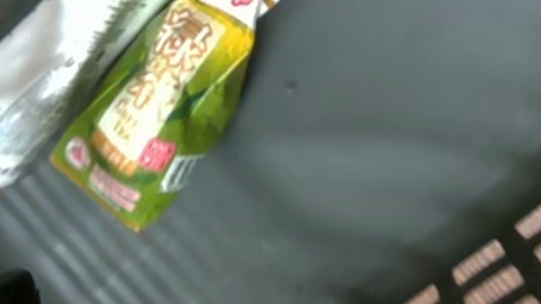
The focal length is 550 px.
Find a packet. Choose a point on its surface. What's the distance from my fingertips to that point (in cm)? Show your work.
Where the fingertips would meet: pixel (311, 302), depth ≈ 9.5 cm
Packet: pixel (148, 129), depth ≈ 22.6 cm
Forward = object depth − fingertip depth = 22.6 − 9.5 = 13.1 cm
Right of the fingertips ≈ -6.8 cm
Down from the fingertips ≈ -2.4 cm
Straight-line distance = √(forward² + right² + down²) = √(13.1² + (-6.8)² + (-2.4)²) = 15.0 cm
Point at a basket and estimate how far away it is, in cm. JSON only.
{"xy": [367, 294], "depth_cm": 28.2}
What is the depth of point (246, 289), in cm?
29.1
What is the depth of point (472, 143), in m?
0.269
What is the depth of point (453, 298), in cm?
24.3
